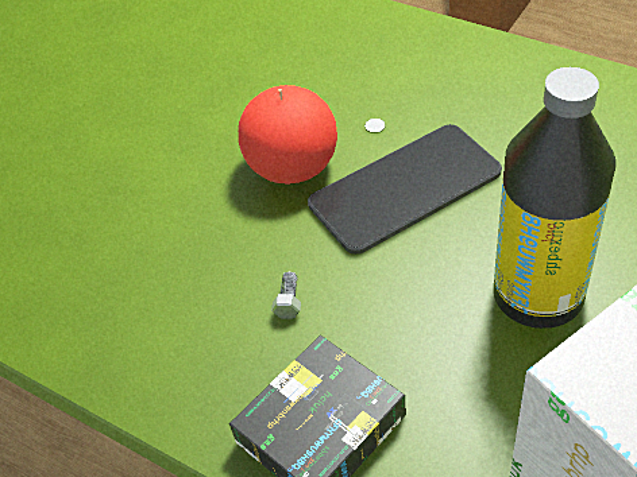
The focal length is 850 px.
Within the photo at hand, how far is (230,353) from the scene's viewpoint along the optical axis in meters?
0.628

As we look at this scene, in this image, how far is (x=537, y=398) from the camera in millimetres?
376

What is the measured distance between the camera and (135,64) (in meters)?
0.864

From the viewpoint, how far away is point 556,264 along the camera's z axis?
557mm

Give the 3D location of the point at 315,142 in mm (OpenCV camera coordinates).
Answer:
(-2, -77, 685)

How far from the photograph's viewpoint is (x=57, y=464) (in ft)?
5.297

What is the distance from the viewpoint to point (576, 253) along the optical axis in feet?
1.809

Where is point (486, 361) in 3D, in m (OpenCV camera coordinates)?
(0.119, 0.087, 0.600)

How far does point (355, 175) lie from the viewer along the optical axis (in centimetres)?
72.1

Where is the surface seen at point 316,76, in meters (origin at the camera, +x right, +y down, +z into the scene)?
(-0.002, -0.157, 0.825)

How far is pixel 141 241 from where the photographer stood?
70.8 centimetres

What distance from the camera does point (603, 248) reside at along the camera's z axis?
0.654 metres
